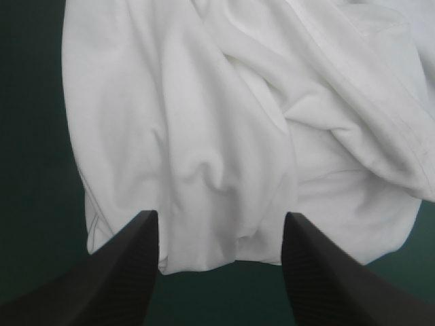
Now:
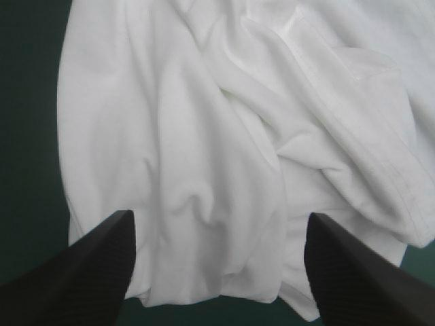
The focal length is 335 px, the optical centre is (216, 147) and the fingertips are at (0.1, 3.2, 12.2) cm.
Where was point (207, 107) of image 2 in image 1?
[211, 73]
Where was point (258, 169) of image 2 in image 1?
[266, 132]
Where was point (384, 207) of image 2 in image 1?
[395, 163]
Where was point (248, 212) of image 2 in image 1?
[258, 176]
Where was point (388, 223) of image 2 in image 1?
[400, 179]
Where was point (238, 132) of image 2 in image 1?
[244, 96]
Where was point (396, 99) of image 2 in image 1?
[405, 54]
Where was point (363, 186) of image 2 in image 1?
[374, 144]
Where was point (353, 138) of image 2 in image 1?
[362, 96]
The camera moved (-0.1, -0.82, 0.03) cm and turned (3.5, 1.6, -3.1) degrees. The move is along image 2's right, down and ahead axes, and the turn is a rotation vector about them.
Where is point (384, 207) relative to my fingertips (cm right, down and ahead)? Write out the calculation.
In image 1: (395, 163)
Lens distortion: small
With the camera's turn undone = (395, 163) rotated by (-3.5, -1.6, 3.1) degrees = (382, 193)
Parallax in y = 193 − 207 = -14 px
Pixels from centre = 193 − 147 = 46 px
Depth = (focal length × move down − pixels from centre × move ahead) / parallax = (335 × (-0.82) − 46 × 0.03) / (-14) = (-274.7 − 1.38) / (-14) = -276.08 / (-14) = 19.7 cm
Right of the camera = (x − centre x) × depth / focal length = (384 − 216) × 19.7 / 335 = 9.9 cm
Down from the camera = (y − centre y) × depth / focal length = (207 − 147) × 19.7 / 335 = 3.5 cm
Offset = (right, down, depth) − fingertips = (9.9, 3.5, 19.7) − (0.1, 3.2, 12.2) = (9.8, 0.3, 7.5) cm
Between the fingers? no
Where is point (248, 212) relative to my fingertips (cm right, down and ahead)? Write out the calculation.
In image 1: (258, 176)
Lens distortion: small
With the camera's turn undone = (258, 176) rotated by (-3.5, -1.6, 3.1) degrees = (247, 199)
Parallax in y = 199 − 212 = -13 px
Pixels from centre = 199 − 147 = 52 px
Depth = (focal length × move down − pixels from centre × move ahead) / parallax = (335 × (-0.82) − 52 × 0.03) / (-13) = (-274.7 − 1.56) / (-13) = -276.26 / (-13) = 21.3 cm
Right of the camera = (x − centre x) × depth / focal length = (248 − 216) × 21.3 / 335 = 2.0 cm
Down from the camera = (y − centre y) × depth / focal length = (212 − 147) × 21.3 / 335 = 4.1 cm
Offset = (right, down, depth) − fingertips = (2.0, 4.1, 21.3) − (0.1, 3.2, 12.2) = (1.9, 0.9, 9.1) cm
Between the fingers? no
